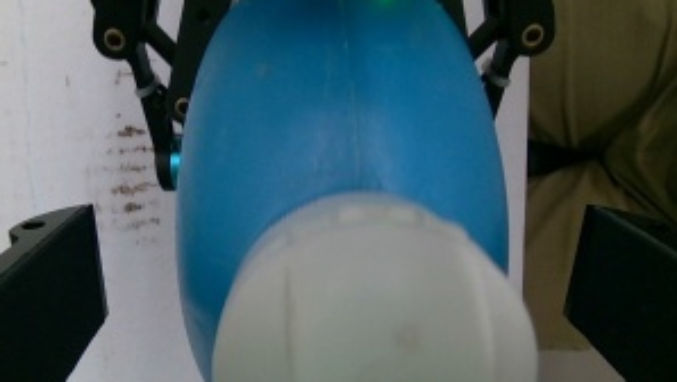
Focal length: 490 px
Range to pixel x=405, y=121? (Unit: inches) about 3.0in
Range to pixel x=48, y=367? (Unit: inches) about 3.0in
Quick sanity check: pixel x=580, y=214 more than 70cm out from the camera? no
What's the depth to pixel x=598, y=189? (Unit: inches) about 18.5in
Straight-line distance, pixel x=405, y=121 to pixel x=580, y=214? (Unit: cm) about 43.5cm
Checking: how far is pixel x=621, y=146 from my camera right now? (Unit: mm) about 463mm
